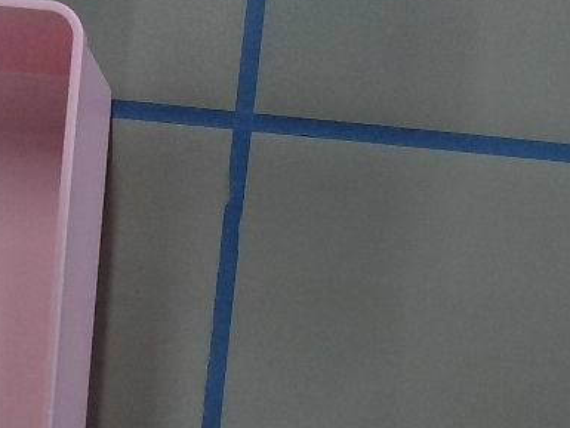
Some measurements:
Question: How far does the camera sit from pixel (128, 36)? I need it in metres.
Answer: 0.371

Question: Please tell me whether pixel (138, 280) or pixel (59, 387) is farther from the camera.
Answer: pixel (138, 280)

Question: Pixel (222, 231) is how far from the camera? I need it in metres.
Answer: 0.373

Question: Estimate depth: pixel (410, 62). I need it in metres.
Answer: 0.380

Question: Pixel (135, 330) is how far from the camera? I need it in metres.
Answer: 0.370

Question: How distant is pixel (138, 280) from pixel (59, 387)? I need it in metres.
Answer: 0.098

